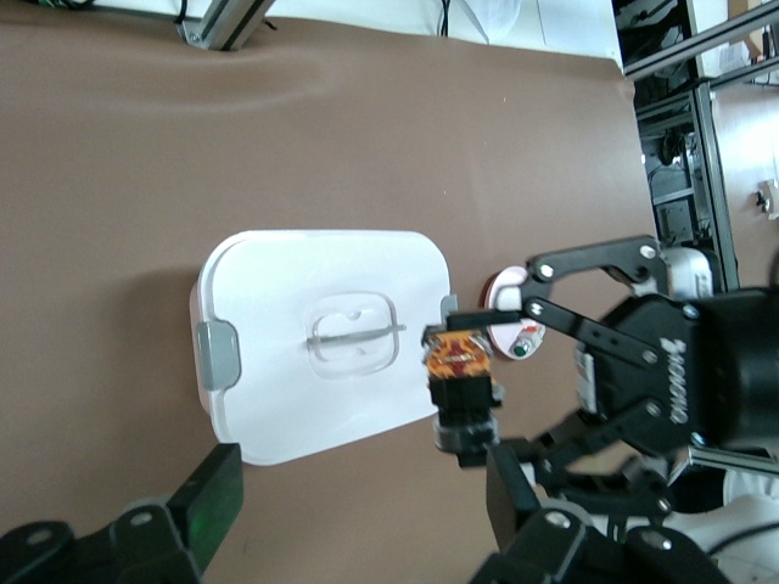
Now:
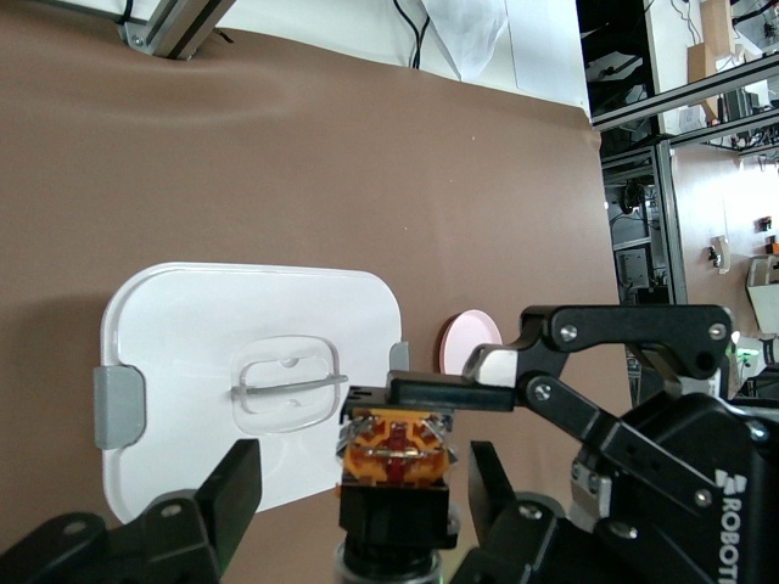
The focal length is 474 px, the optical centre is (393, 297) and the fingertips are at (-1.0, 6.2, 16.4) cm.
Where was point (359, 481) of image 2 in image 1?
[439, 377]
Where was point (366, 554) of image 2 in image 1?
[451, 417]
